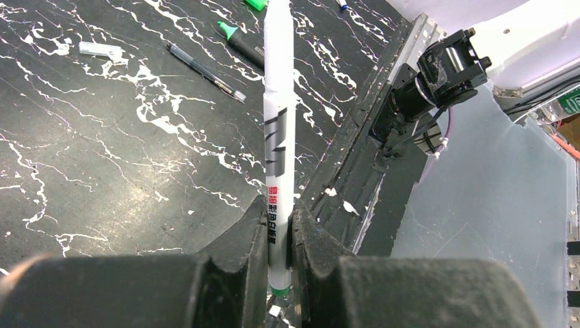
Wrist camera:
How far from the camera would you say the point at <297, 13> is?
49.3 centimetres.
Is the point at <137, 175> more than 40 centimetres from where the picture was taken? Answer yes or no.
No.
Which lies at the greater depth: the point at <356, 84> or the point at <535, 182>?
The point at <535, 182>.
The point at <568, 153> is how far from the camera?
73.8 centimetres.
